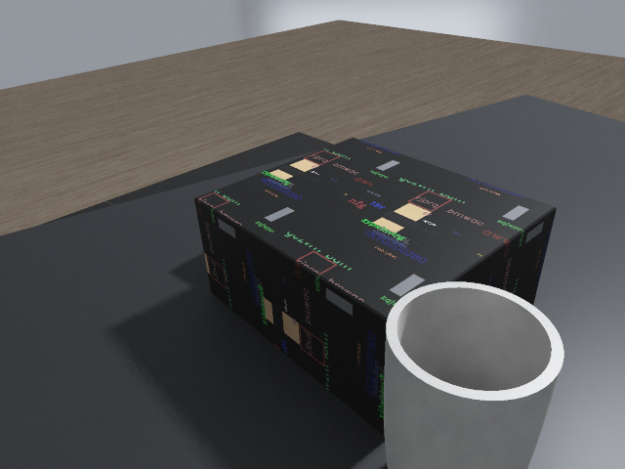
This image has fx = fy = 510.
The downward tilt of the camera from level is 32 degrees.
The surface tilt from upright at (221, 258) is 0 degrees.
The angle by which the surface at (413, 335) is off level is 90 degrees.
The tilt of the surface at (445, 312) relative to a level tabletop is 90 degrees.
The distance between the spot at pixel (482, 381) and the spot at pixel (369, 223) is 8.7 cm.
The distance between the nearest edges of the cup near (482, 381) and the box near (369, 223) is 0.5 cm.
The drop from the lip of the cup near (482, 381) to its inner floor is 7.6 cm.
